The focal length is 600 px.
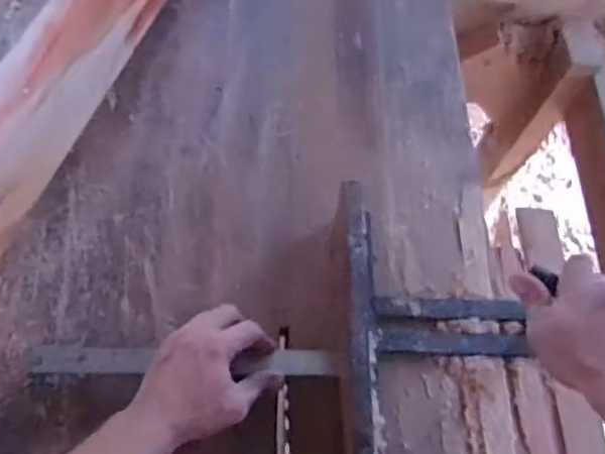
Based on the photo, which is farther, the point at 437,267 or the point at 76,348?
the point at 437,267

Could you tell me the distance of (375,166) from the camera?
0.717 meters

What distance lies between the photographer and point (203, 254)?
651 millimetres

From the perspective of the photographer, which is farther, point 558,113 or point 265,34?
point 558,113

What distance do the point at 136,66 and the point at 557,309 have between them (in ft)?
1.855

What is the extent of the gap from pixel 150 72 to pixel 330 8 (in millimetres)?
266

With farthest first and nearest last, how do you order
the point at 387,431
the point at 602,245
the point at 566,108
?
the point at 566,108 > the point at 602,245 > the point at 387,431

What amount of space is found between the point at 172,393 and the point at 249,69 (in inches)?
17.31

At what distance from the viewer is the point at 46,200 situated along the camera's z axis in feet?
2.180

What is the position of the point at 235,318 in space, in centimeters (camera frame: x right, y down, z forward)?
(-6.4, 8.7, 57.1)

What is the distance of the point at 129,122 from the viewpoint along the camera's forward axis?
726mm

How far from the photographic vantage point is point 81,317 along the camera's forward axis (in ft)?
1.986

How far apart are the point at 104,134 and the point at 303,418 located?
0.401 meters

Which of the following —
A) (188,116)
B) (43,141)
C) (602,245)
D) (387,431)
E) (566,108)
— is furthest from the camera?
(566,108)

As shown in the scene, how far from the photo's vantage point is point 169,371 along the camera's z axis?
1.700 feet

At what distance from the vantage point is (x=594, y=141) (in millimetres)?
922

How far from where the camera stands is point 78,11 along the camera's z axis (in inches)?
25.68

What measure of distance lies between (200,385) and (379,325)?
0.660ft

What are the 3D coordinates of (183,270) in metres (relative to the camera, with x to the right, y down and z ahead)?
(-0.128, 0.047, 0.641)

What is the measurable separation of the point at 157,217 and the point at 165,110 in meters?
0.152

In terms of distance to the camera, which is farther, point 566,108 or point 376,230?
point 566,108

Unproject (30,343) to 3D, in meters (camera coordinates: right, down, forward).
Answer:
(-0.269, 0.115, 0.588)

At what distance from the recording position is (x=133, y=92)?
74.5 cm
